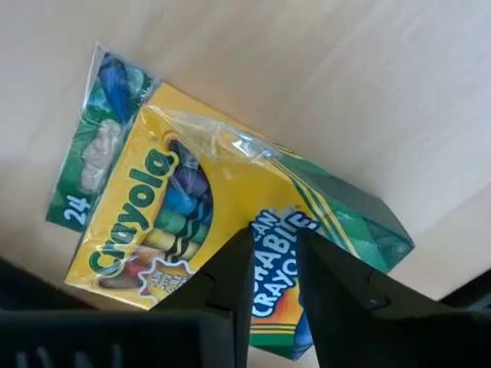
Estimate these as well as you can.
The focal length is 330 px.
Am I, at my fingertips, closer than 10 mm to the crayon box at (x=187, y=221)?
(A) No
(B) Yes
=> (A)
